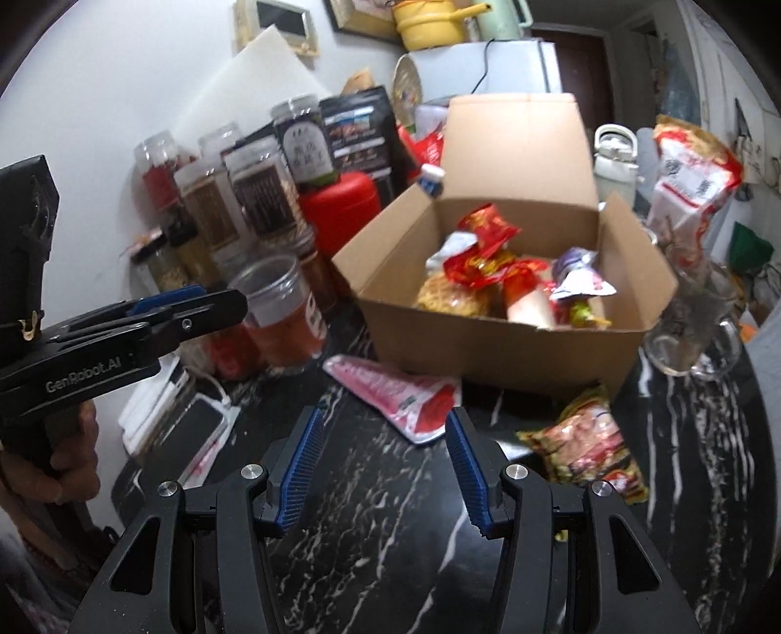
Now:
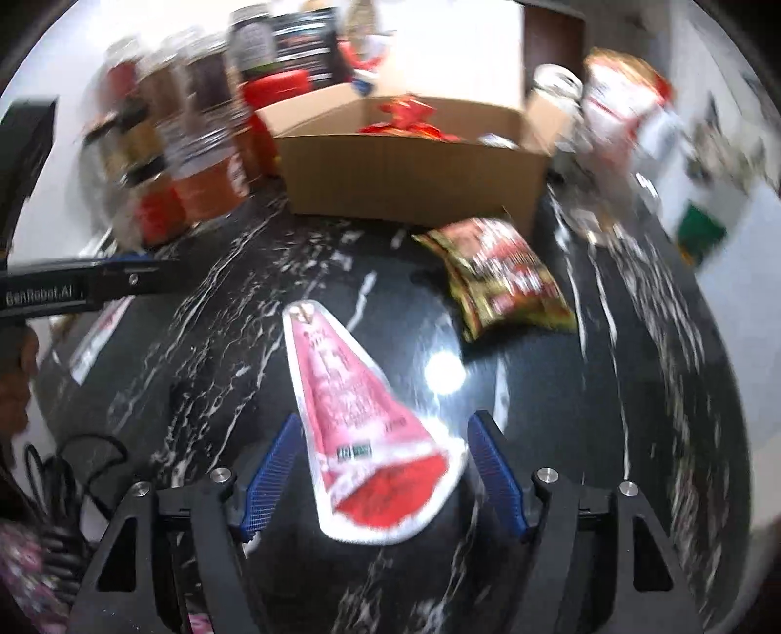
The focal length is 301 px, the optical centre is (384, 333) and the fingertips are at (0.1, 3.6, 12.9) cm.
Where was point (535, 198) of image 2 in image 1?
[629, 366]
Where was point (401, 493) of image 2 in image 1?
out of view
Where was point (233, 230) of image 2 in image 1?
[318, 379]
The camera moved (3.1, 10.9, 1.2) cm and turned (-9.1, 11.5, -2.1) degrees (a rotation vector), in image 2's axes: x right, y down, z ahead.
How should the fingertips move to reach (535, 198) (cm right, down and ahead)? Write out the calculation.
Match in image 1: (629, 366)
Lens distortion: too large to triangulate
Estimated depth ~ 19.9 cm
Right of the camera ~ 11.9 cm
Down from the camera ~ -10.7 cm
From the fingertips = (right, down, depth) - fingertips = (11.9, -10.7, 19.9) - (0.1, 3.6, 12.9) = (11.8, -14.3, 7.0) cm
Would closing now pinch that exact spot? no
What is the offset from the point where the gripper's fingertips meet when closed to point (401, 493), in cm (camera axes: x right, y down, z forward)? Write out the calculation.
Match in image 1: out of view, so can't triangulate
Estimated depth ~ 11.8 cm
Right of the camera ~ 0.8 cm
Down from the camera ~ 7.0 cm
From the fingertips = (right, down, depth) - fingertips = (0.8, 7.0, 11.8) - (0.1, 3.6, 12.9) = (0.7, 3.4, -1.1) cm
Would closing now pinch that exact spot? no
